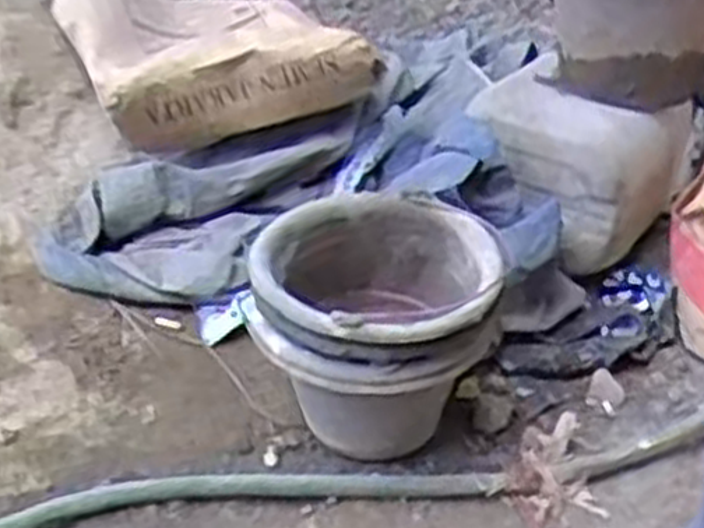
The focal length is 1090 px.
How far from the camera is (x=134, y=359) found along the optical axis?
1.352 meters

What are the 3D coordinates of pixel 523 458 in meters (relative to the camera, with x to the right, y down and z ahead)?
(0.196, 0.223, 1.229)

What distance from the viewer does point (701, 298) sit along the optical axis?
1.402 meters

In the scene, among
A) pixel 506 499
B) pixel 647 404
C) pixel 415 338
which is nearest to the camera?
pixel 415 338

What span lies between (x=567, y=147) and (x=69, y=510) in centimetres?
79.6

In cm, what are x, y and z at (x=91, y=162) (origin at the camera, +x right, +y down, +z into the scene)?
(-38.8, -15.1, 165.7)

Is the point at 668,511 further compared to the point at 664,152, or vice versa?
the point at 664,152

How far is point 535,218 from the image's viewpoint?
139.9cm

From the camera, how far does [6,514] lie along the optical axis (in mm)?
1183

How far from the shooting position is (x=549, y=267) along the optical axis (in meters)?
1.464

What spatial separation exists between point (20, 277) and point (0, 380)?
0.655ft

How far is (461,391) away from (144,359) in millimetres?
393

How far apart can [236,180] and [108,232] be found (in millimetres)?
189

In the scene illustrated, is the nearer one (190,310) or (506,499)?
(506,499)

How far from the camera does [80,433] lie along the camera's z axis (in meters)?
1.266

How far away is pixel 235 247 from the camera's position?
4.873ft

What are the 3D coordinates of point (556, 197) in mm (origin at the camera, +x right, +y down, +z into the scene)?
(280, -91, 1473)

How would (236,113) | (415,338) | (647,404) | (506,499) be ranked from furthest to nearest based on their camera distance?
(236,113) > (647,404) > (506,499) > (415,338)

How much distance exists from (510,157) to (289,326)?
48.2 centimetres

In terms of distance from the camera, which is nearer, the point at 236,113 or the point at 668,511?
the point at 668,511

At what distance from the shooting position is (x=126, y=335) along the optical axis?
53.84 inches

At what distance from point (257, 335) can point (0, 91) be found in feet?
2.557

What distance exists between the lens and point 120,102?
152.3cm
